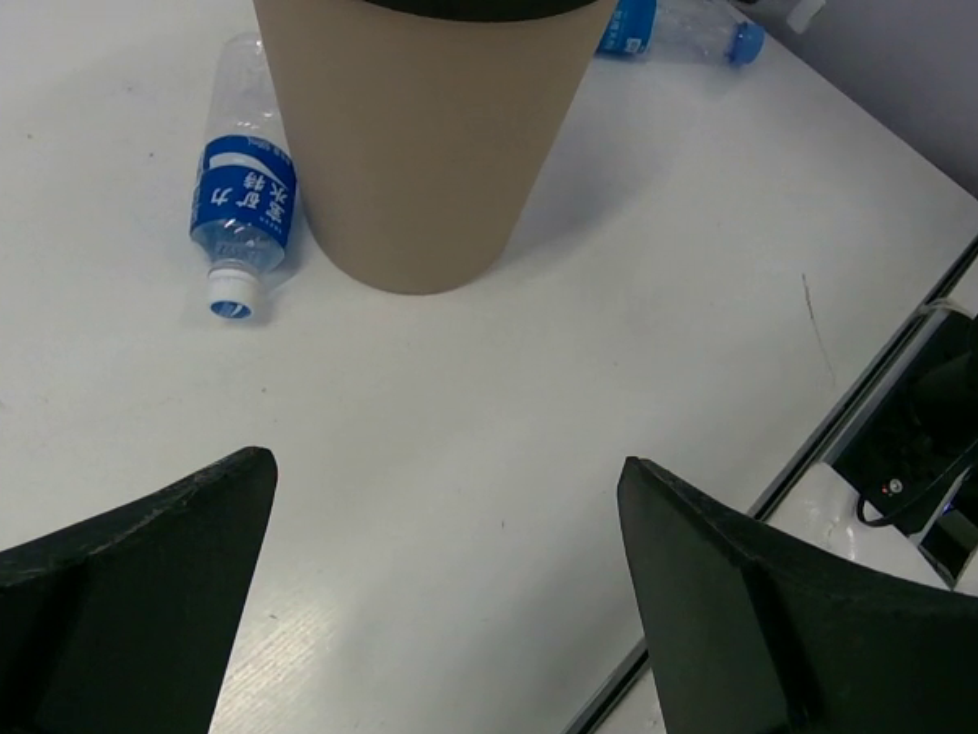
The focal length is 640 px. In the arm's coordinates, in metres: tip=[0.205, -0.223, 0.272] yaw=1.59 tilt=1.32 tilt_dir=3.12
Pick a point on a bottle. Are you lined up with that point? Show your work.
Bottle: pixel (244, 198)
Spot straight below the gripper: (392, 600)
Offset right in the picture ≈ -0.111 m
Offset up in the picture ≈ 0.237 m
Picture right, in the arm's axes = (cos(yaw), sin(yaw)) = (cos(1.59), sin(1.59)) = (-0.019, 1.000)
Picture up, in the arm's axes = (-sin(yaw), cos(yaw)) = (-1.000, -0.019)
Move = offset right × picture right + offset up × picture up = -0.111 × (-0.019, 1.000) + 0.237 × (-1.000, -0.019) = (-0.235, -0.116) m
Target = tip + move = (0.205, -0.223) + (-0.235, -0.116) = (-0.030, -0.339) m
Distance to move = √((-0.235)² + (-0.116)²) = 0.262 m
Lined up (within 0.02 m)? 0.262 ≥ 0.02, so no
